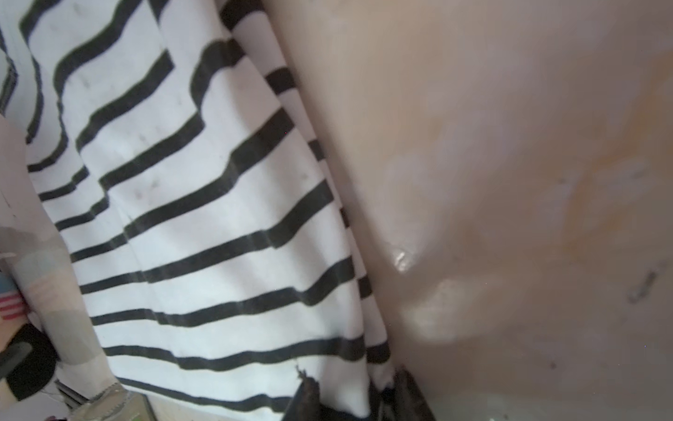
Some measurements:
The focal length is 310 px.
<question>What's the depth of pixel (266,367) in this frame? A rough figure will do. Write numbers in words.</question>
<answer>Eleven centimetres</answer>
<question>How far is pixel (466,213) from me, looking through this camera? A rough figure will do. Write numbers in words.</question>
<answer>Seven centimetres</answer>
<question>What distance is there between pixel (70,104) and pixel (466,213)? A rough figure will do. Write numbers in words.</question>
<answer>Fourteen centimetres</answer>
<question>Taking depth into account, what's the distance between pixel (266,367) and pixel (382,314)? A rough figure will do. Write numbers in words.</question>
<answer>Five centimetres</answer>
